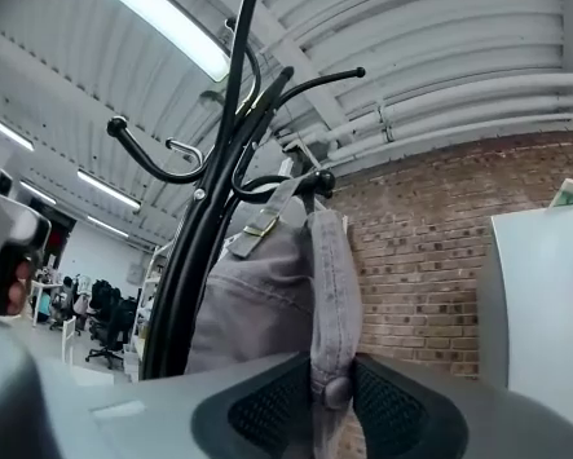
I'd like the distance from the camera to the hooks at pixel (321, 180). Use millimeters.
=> It's 188 millimeters away.
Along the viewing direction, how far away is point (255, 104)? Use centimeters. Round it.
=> About 30 centimeters.
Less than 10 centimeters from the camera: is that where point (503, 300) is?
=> No.
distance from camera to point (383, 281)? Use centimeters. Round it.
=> Somewhere near 99 centimeters.
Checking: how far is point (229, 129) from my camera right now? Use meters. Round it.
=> Close to 0.22 meters.
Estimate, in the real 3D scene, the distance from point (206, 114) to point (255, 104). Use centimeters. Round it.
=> 195 centimeters
